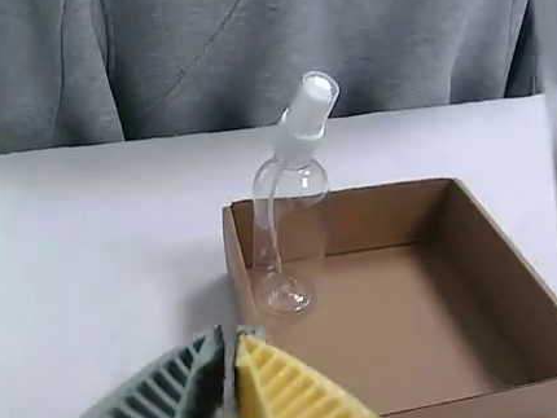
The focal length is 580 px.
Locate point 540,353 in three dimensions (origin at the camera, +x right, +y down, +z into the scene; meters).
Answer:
(0.155, 0.086, 0.349)

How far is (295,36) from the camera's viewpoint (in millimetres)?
536

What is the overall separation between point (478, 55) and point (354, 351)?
1.195 ft

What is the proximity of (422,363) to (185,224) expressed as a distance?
202 millimetres

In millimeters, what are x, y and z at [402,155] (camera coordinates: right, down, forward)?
(116, -50, 550)

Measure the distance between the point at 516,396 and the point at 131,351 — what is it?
0.22 metres

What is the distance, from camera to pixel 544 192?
50.1 cm

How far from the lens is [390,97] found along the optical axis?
1.968ft

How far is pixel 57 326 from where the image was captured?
373mm

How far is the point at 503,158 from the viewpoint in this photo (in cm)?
53.9

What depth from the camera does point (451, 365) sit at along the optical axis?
366 millimetres

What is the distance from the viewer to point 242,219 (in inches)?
15.93

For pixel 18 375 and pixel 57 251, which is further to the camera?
pixel 57 251

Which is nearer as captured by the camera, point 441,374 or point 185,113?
point 441,374

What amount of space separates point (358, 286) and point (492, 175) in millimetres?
189

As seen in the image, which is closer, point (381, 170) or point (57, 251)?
point (57, 251)

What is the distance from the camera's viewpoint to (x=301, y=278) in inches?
15.71

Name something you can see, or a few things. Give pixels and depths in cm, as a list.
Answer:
- spray-topped bottle (290,202): 34.9 cm
